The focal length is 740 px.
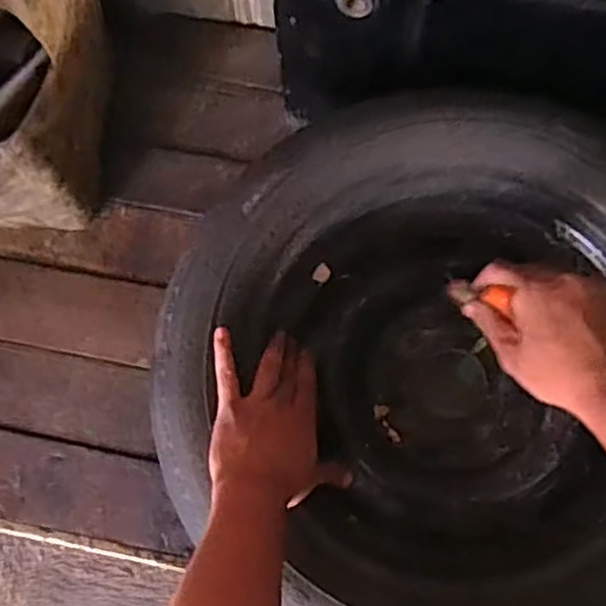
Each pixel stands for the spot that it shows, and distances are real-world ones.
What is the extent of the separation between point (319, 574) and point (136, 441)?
0.313 metres

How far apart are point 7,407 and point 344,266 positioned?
40.5 centimetres

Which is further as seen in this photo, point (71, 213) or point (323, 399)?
point (71, 213)

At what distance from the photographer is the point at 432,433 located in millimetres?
699

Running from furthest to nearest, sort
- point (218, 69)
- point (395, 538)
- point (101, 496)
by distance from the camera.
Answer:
point (218, 69), point (101, 496), point (395, 538)

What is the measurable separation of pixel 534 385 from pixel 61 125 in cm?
50.4

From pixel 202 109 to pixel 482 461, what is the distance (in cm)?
51.4

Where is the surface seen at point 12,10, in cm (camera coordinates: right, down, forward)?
(-23.4, -22.9, 63.3)

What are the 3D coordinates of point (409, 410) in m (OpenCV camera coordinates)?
(0.102, 0.106, 0.703)

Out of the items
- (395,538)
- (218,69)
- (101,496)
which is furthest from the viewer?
(218,69)

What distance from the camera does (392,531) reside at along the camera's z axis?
25.62 inches

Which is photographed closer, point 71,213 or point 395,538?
point 395,538

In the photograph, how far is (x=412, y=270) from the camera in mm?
730

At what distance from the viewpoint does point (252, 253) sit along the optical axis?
2.187ft

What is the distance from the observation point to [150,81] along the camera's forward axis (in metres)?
0.887

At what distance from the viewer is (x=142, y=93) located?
0.885 m

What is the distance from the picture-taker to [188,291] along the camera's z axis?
0.658 metres

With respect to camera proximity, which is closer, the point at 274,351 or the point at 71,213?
the point at 274,351

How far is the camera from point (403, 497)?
2.149 feet

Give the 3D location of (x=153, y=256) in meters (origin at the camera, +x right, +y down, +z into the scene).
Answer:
(-0.172, -0.048, 0.860)

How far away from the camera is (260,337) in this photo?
669 mm

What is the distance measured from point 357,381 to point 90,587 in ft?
3.163

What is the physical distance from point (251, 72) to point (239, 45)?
0.109 feet
